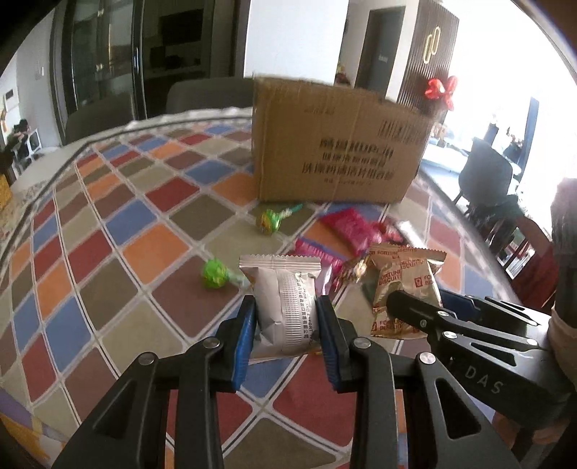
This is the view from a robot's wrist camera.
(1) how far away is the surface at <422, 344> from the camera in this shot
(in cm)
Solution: 17.7 centimetres
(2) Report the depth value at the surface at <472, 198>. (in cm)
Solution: 103.5 centimetres
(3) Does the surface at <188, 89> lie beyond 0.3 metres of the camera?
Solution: Yes
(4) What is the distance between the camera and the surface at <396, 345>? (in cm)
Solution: 17.8 centimetres
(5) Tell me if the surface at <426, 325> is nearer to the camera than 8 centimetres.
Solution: No
